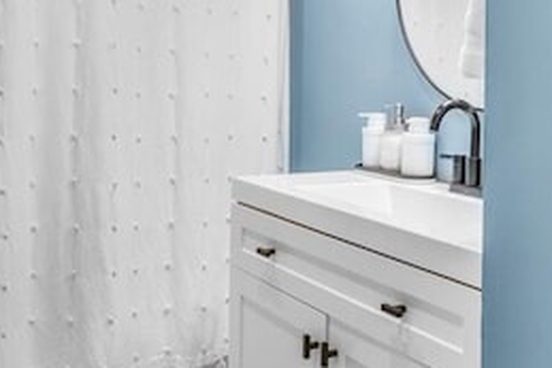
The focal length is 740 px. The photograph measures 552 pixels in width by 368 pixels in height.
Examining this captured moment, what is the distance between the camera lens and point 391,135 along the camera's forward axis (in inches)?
83.4

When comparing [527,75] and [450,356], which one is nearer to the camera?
[527,75]

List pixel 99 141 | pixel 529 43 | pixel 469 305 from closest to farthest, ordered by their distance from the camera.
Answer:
pixel 529 43, pixel 469 305, pixel 99 141

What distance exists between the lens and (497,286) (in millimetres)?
1116

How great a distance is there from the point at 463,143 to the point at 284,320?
0.65 meters

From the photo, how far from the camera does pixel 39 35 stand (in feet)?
7.20

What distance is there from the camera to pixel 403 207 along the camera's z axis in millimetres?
1968

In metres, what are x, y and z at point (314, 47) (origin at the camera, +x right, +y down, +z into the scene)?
(0.14, -0.48, 2.59)

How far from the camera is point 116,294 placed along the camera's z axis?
7.85 feet

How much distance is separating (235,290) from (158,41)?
835mm

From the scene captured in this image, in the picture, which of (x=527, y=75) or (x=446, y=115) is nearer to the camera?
(x=527, y=75)

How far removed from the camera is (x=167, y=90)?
7.84 feet

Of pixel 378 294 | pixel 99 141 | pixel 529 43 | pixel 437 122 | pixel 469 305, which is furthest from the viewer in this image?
pixel 99 141

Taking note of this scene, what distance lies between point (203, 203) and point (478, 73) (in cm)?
104

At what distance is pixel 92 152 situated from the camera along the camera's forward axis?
2.31 m

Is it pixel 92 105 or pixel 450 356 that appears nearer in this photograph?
pixel 450 356

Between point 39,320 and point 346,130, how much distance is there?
109 centimetres

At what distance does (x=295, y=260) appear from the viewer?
176 centimetres

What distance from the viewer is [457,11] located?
195cm

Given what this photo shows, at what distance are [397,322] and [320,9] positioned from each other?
1.41 m

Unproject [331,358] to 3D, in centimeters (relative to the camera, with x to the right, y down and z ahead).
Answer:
(12, 37, 164)

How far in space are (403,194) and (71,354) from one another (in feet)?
3.73

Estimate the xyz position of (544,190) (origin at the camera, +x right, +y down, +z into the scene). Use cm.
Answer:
(37, 1, 100)
